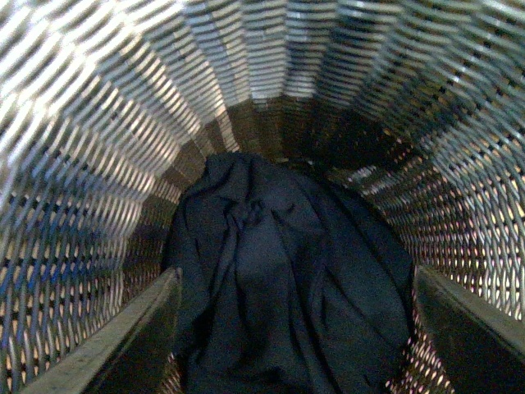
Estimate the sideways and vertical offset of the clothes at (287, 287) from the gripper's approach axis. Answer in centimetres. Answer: right by 1.4, down by 14.9
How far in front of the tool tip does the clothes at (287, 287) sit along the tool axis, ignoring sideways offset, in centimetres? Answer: 14.3
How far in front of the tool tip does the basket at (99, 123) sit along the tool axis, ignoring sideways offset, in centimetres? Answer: 14.1
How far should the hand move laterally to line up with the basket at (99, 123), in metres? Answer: left by 0.119
